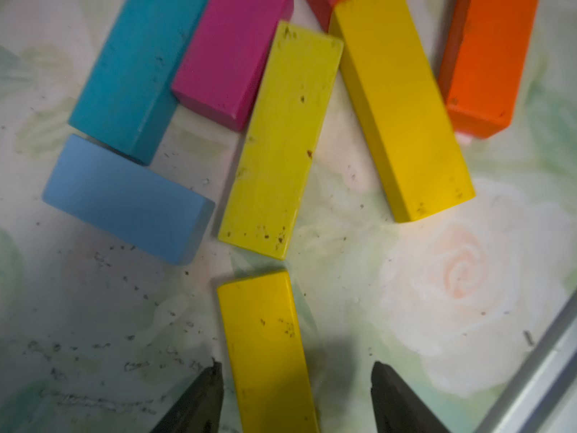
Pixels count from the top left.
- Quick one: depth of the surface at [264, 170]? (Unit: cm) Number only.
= 9.6
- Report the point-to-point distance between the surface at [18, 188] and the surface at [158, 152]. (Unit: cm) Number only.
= 6.3
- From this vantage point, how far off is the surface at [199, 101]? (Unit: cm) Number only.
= 9.9
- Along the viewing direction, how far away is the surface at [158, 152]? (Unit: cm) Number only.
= 11.2
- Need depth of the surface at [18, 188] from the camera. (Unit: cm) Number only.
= 11.2
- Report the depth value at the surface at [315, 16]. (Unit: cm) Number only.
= 11.3
